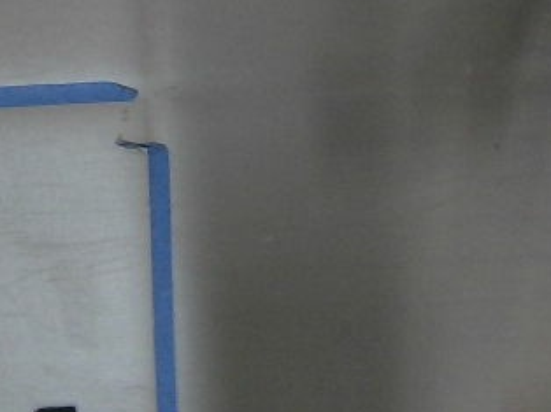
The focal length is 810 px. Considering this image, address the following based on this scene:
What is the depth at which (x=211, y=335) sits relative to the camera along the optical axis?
1.318ft

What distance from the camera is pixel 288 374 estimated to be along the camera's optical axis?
406 millimetres

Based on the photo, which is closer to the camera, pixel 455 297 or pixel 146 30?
pixel 146 30

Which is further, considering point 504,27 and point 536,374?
point 536,374

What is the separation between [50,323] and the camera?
1.309 ft

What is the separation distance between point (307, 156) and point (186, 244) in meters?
0.072

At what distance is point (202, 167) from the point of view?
0.387 m

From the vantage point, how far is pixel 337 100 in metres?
0.383

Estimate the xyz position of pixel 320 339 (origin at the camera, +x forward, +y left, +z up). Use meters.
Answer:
(0.404, -0.022, -0.064)

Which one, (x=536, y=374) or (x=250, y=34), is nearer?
(x=250, y=34)

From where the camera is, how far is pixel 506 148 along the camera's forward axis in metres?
0.389

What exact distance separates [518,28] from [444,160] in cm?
7.1

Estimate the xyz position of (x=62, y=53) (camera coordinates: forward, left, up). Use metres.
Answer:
(0.376, 0.100, 0.072)

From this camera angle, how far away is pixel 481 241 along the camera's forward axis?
0.397 metres

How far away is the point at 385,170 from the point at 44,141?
0.532 ft

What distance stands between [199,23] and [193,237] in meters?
0.102

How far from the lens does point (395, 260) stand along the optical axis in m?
0.398

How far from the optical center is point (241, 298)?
1.309 ft

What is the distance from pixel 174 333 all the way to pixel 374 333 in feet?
0.318

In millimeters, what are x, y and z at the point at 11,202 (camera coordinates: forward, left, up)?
(388, 126, 2)

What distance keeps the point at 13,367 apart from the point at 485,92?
0.263 m
